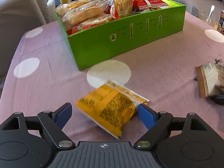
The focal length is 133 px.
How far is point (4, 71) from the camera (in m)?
0.71
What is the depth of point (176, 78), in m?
0.19
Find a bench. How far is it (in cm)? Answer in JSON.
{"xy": [51, 79], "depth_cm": 22.7}
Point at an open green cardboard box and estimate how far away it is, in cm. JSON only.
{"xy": [122, 35], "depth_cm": 22.3}
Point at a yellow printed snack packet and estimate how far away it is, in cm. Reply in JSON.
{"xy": [107, 106], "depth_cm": 14.6}
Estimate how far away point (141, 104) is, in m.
0.14
